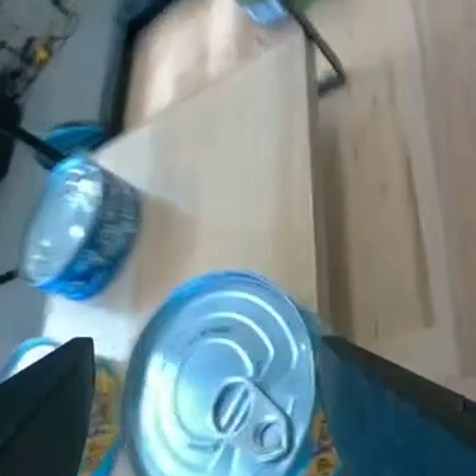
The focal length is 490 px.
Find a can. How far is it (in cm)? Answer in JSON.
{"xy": [83, 225], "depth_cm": 27.3}
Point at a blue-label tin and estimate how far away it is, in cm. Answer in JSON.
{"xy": [100, 448], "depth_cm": 22.9}
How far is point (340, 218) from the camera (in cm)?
24.9
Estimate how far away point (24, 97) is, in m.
3.46
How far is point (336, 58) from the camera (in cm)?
27.0
